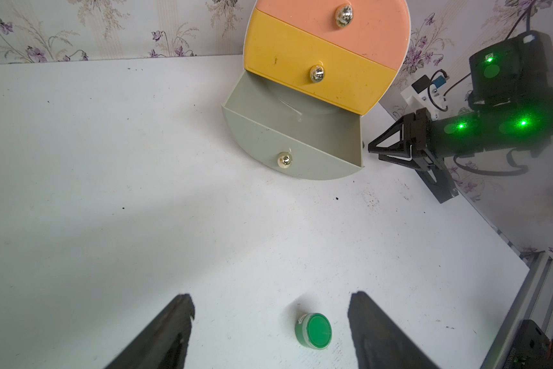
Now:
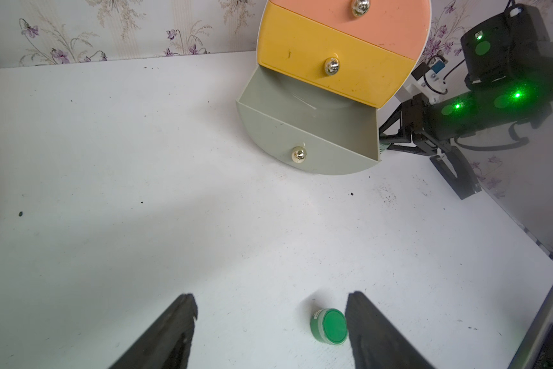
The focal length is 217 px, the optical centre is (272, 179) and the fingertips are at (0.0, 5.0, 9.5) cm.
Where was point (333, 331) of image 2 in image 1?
[317, 336]
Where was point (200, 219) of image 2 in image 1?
[184, 224]
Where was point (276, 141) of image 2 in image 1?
[261, 146]
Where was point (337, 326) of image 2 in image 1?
[321, 330]
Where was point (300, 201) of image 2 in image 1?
[286, 206]
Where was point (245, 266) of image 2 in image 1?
[230, 272]
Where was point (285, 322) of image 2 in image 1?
[270, 327]
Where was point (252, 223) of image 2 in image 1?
[238, 228]
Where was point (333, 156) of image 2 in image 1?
[318, 161]
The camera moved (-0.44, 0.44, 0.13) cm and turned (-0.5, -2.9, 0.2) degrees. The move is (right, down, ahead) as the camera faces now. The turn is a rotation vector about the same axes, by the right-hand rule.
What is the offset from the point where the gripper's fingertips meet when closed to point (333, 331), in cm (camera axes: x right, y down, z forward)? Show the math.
Same point in image 1: (317, 336)
Lens distortion: small
With the camera's turn undone = (317, 336) rotated by (0.5, 2.9, -0.2) degrees = (329, 335)
Shift in x = 329 − 333 = -4 px, too small to triangulate
Depth ≈ 24.1 cm
Right of the camera ≈ 6.8 cm
Down from the camera ≈ 15.8 cm
From the fingertips = (right, down, depth) − fingertips = (6.8, 15.8, 24.1) − (0.0, 5.0, 9.5) = (6.8, 10.8, 14.6) cm
If I closed now, would that point be between the fingertips? no
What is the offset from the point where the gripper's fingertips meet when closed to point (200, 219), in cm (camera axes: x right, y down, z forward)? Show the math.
Same point in image 1: (184, 224)
Lens distortion: small
With the camera's turn undone = (184, 224) rotated by (0.5, 2.9, -0.2) degrees = (197, 221)
Shift in x = 197 − 200 = -3 px, too small to triangulate
Depth ≈ 30.0 cm
Right of the camera ≈ -10.0 cm
Down from the camera ≈ 5.2 cm
From the fingertips = (right, down, depth) − fingertips = (-10.0, 5.2, 30.0) − (0.0, 5.0, 9.5) = (-10.0, 0.2, 20.5) cm
If I closed now, would that point be between the fingertips? no
